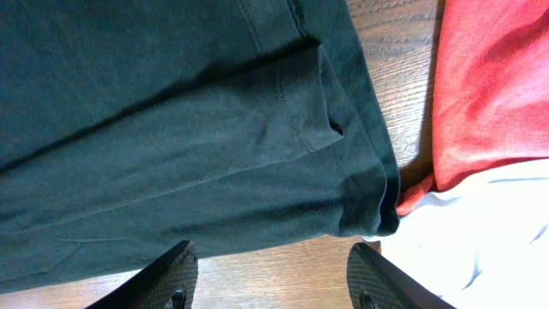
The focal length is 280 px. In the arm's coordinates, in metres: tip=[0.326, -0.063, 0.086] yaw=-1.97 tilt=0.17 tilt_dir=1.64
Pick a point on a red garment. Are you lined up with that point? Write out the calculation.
Red garment: at (491, 108)
Going straight down, the gripper lands at: (295, 140)
Error right in the picture ≈ 0.097 m
Error up in the picture ≈ 0.030 m
Picture right, in the arm's axes = (cos(yaw), sin(yaw)) = (cos(-1.97), sin(-1.97)) = (-0.389, -0.921)
Picture up, in the arm's axes = (-sin(yaw), cos(yaw)) = (0.921, -0.389)
Move = error right × picture right + error up × picture up = 0.097 × (-0.389, -0.921) + 0.030 × (0.921, -0.389) = (-0.010, -0.101) m
New position = tip + move = (0.326, -0.063) + (-0.010, -0.101) = (0.316, -0.164) m
Distance to move = √((-0.010)² + (-0.101)²) = 0.101 m
Lined up (within 0.02 m)? 0.101 ≥ 0.02, so no
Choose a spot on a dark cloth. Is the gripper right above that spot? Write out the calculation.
Dark cloth: at (193, 128)
Going straight down, the gripper lands at: (295, 140)
Error right in the picture ≈ -0.068 m
Error up in the picture ≈ 0.001 m
Picture right, in the arm's axes = (cos(yaw), sin(yaw)) = (cos(-1.97), sin(-1.97)) = (-0.389, -0.921)
Picture up, in the arm's axes = (-sin(yaw), cos(yaw)) = (0.921, -0.389)
Move = error right × picture right + error up × picture up = -0.068 × (-0.389, -0.921) + 0.001 × (0.921, -0.389) = (0.027, 0.062) m
New position = tip + move = (0.326, -0.063) + (0.027, 0.062) = (0.353, -0.001) m
Distance to move = √(0.027² + 0.062²) = 0.068 m
Lined up (within 0.02 m)? 0.068 ≥ 0.02, so no
